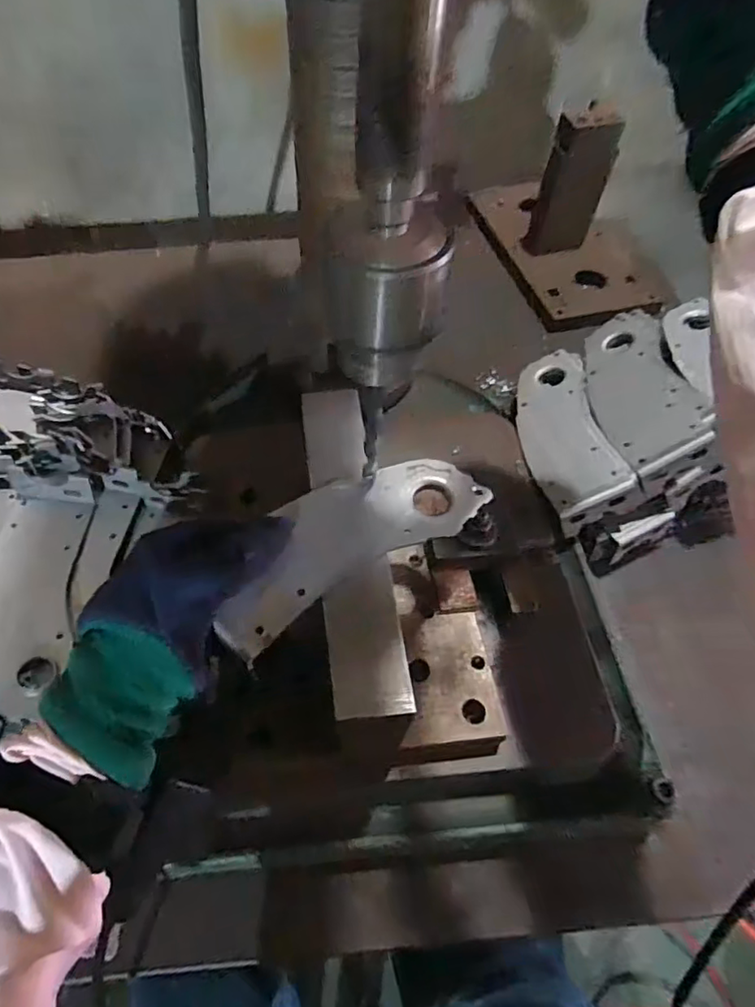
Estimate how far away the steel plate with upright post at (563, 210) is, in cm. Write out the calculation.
Edge pixels: (561, 114), (617, 315)
Physical size ≈ 25.9 cm
Size in the image = √((617 - 561)² + (315 - 114)²) = 209 px
Focal length ≈ 580 px
Distance = focal length × physical size / size in the image = 580 × 25.9 / 209 = 71.9 cm
